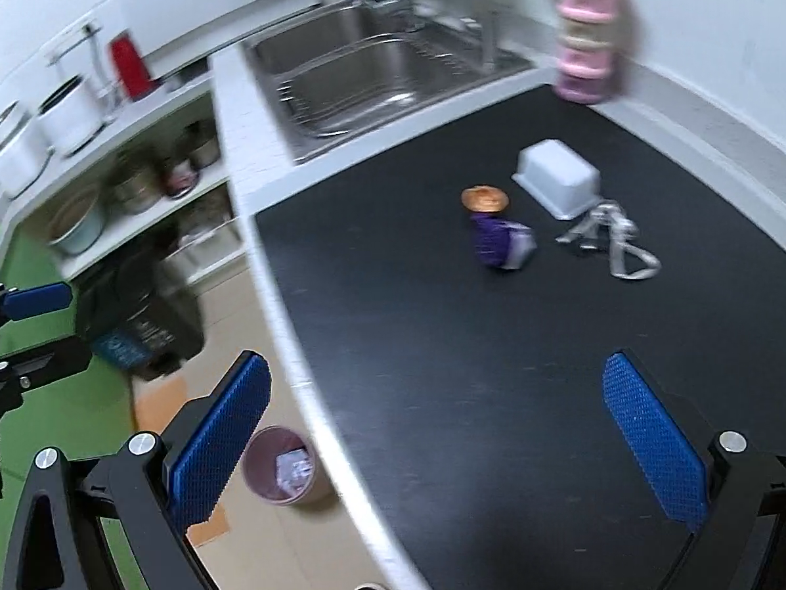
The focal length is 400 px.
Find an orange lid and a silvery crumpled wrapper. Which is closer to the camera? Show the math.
Orange lid: at (485, 198), depth: about 39.0 cm
Silvery crumpled wrapper: at (615, 237), depth: about 34.7 cm
Depths: 34.7 < 39.0
Closer to the camera: silvery crumpled wrapper
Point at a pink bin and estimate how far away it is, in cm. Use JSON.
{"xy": [284, 465], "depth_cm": 94.2}
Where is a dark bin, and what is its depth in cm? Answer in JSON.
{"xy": [138, 317], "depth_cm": 102.1}
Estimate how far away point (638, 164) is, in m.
0.416
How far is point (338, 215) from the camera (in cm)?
41.6
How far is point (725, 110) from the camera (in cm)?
37.5
